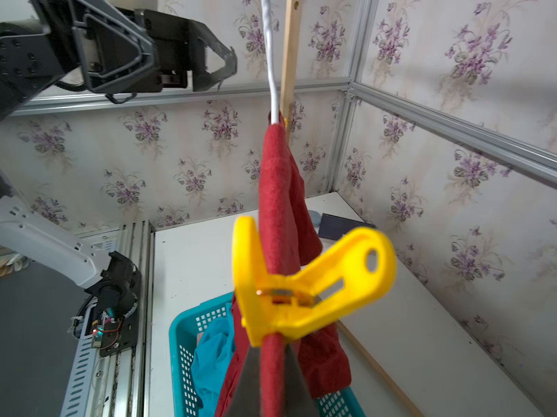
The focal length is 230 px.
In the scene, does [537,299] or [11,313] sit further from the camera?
[11,313]

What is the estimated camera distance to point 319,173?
98.8 centimetres

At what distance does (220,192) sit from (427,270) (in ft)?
2.291

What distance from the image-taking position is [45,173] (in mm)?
614

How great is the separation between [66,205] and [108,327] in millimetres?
401

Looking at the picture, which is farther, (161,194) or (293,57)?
(161,194)

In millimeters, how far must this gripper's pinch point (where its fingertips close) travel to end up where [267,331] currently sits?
26

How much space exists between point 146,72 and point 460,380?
2.394ft

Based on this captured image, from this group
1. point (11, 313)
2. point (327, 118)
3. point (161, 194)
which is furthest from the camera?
point (327, 118)

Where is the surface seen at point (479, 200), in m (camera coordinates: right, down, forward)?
(0.450, -0.017, 0.545)

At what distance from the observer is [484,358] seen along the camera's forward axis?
541 millimetres

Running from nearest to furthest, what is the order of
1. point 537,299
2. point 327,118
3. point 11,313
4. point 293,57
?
point 293,57 < point 537,299 < point 11,313 < point 327,118

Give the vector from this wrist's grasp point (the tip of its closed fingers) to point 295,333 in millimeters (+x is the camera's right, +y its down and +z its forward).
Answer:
(9, -13, -21)

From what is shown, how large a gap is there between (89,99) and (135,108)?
10.0 centimetres

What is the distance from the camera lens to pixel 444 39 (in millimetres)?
543

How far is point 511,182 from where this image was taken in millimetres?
489

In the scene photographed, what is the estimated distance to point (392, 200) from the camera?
0.759 m

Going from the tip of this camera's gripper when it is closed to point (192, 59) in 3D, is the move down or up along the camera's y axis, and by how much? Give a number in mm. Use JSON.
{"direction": "up", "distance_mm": 211}

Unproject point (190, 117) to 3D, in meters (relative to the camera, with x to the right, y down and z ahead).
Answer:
(-0.262, -0.253, 0.681)

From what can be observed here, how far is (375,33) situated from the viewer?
0.694 m

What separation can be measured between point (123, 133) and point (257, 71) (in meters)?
0.415

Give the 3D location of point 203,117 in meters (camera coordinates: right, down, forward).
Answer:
(-0.228, -0.257, 0.697)

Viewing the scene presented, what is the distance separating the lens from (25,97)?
0.851ft

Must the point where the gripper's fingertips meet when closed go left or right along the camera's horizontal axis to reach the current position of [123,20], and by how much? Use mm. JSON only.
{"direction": "left", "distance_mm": 121}

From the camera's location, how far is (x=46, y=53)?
0.771 feet

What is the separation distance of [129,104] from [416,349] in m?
0.883

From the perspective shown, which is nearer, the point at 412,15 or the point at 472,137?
the point at 472,137
